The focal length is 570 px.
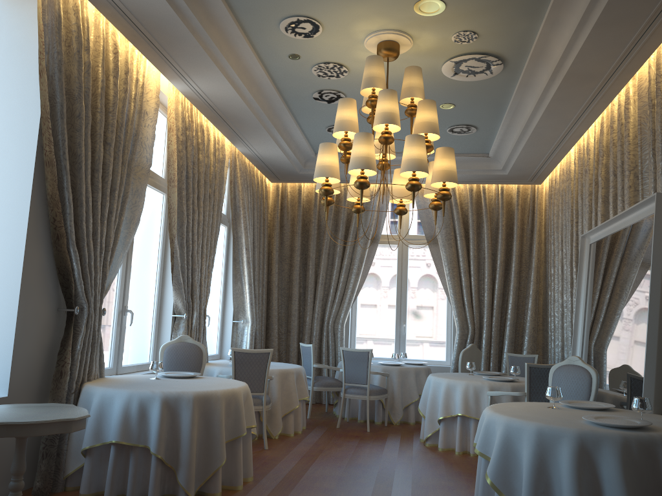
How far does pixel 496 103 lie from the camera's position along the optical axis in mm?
7347

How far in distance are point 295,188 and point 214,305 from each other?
2.81m

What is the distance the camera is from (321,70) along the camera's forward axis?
658 cm

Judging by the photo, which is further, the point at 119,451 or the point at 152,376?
the point at 152,376

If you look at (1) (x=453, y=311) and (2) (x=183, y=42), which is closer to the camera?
(2) (x=183, y=42)

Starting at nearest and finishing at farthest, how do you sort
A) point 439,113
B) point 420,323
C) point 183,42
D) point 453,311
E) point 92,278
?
point 92,278 < point 183,42 < point 439,113 < point 453,311 < point 420,323

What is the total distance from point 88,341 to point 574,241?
21.3ft

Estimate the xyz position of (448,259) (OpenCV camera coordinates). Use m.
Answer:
(2.08, 0.20, 10.18)

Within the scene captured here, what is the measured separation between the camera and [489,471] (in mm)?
3969

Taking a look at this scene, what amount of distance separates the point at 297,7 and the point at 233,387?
3.51m

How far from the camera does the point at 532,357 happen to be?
860 cm

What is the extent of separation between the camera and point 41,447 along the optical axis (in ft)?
14.9

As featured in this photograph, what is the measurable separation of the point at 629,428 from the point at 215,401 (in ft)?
10.0

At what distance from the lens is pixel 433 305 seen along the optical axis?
17.0 m

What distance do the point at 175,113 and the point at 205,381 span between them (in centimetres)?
346

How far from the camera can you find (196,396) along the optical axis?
4619 mm

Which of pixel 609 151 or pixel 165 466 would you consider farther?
pixel 609 151

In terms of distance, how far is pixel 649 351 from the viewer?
4581mm

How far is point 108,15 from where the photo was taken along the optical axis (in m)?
5.12

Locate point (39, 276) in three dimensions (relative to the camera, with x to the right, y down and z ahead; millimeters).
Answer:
(-2375, 235, 4676)

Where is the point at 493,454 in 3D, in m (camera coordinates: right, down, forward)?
(1.13, 1.44, 3.98)

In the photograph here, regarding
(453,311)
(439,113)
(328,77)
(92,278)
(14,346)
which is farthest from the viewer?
(453,311)

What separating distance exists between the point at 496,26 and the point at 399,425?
554 centimetres
